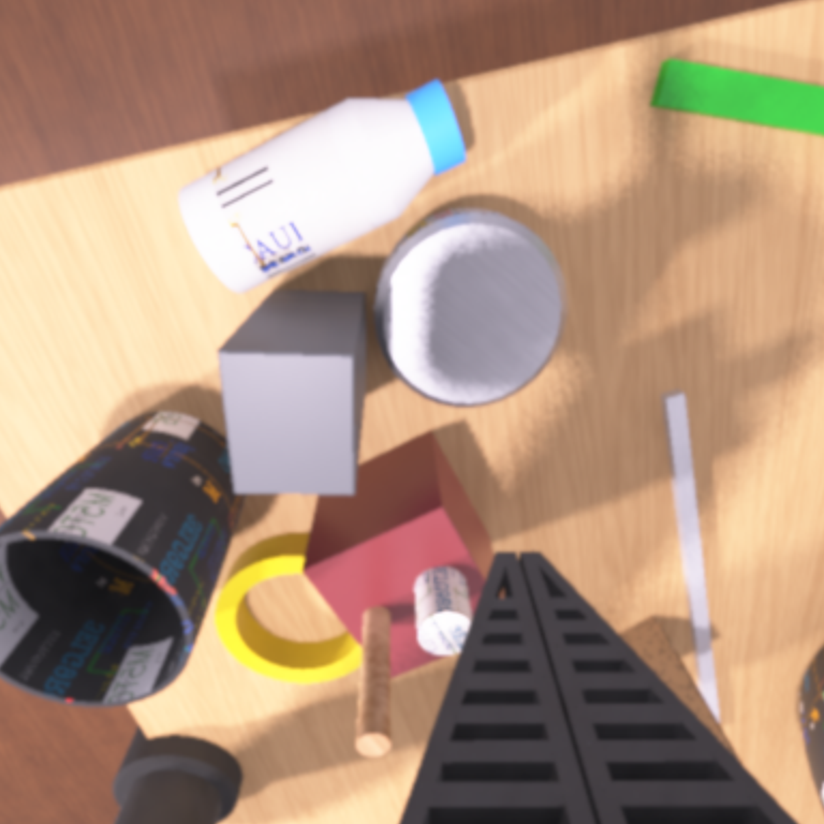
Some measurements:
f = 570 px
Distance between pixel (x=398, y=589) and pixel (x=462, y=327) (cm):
12
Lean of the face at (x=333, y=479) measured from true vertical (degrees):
90
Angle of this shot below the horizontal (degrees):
67
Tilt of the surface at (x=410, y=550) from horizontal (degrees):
0
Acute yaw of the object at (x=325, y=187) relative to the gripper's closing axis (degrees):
24
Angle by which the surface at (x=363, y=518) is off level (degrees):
90
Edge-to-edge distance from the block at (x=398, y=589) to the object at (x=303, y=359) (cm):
3
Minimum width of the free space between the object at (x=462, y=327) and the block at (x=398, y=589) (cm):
3
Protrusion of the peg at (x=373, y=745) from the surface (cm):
7
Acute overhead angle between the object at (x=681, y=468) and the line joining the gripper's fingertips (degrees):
72
